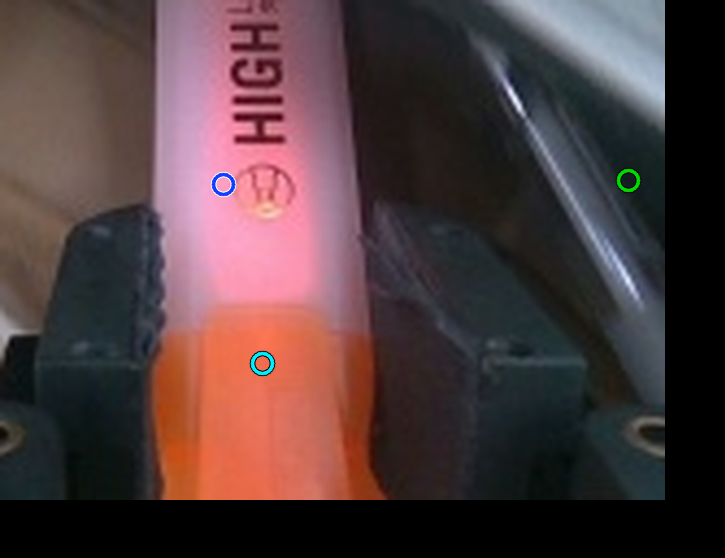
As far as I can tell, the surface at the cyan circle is 83 millimetres from the camera.
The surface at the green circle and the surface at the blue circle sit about 79 millimetres from each other.
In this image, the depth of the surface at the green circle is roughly 149 millimetres.
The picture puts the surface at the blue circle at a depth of 91 millimetres.
